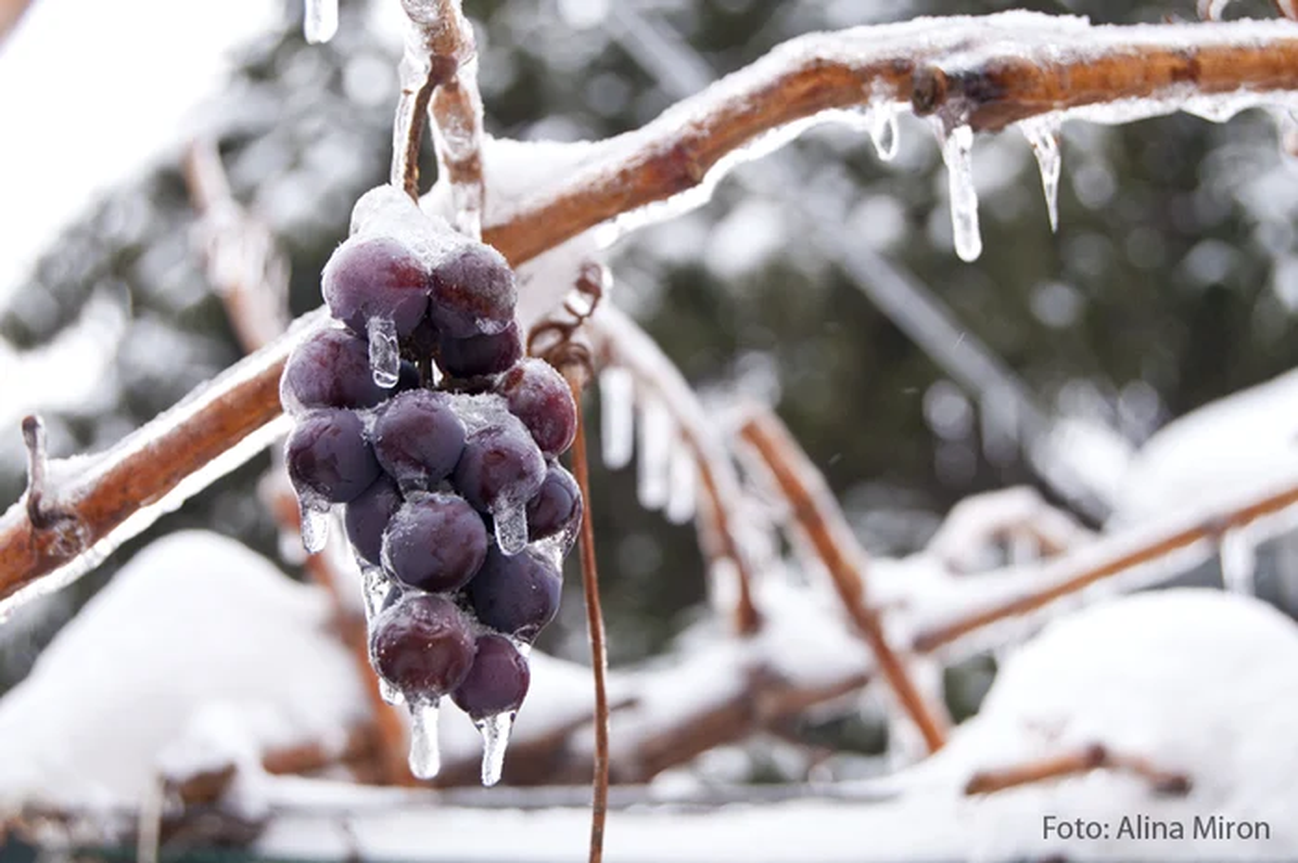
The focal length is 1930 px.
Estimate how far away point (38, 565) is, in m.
0.367
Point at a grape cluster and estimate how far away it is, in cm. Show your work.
Pixel: (436, 463)
Edge pixels: (362, 199), (481, 726)
Size in the image = sqrt((481 - 362)^2 + (726 - 199)^2) = 540 px
Physical size: about 8.6 cm
Distance from the camera = focal length * physical size / size in the image = 1930 * 8.6 / 540 = 30.7 cm
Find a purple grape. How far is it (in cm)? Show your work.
Pixel: (434, 542)
Edge pixels: (384, 555), (484, 529)
Size in the image = sqrt((484 - 384)^2 + (555 - 529)^2) = 103 px
Physical size: about 1.6 cm
Distance from the camera = focal length * physical size / size in the image = 1930 * 1.6 / 103 = 30.0 cm
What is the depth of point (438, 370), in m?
0.326
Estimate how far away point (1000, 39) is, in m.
0.388
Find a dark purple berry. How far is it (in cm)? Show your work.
Pixel: (421, 646)
Edge pixels: (397, 602), (447, 691)
Size in the image = sqrt((447 - 397)^2 + (691 - 602)^2) = 102 px
Physical size: about 1.6 cm
Distance from the camera = focal length * physical size / size in the image = 1930 * 1.6 / 102 = 30.3 cm
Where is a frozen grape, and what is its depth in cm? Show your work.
Pixel: (377, 284)
Edge pixels: (325, 270), (427, 299)
Size in the image = sqrt((427 - 325)^2 + (299 - 270)^2) = 106 px
Physical size: about 1.7 cm
Distance from the camera = focal length * physical size / size in the image = 1930 * 1.7 / 106 = 31.0 cm
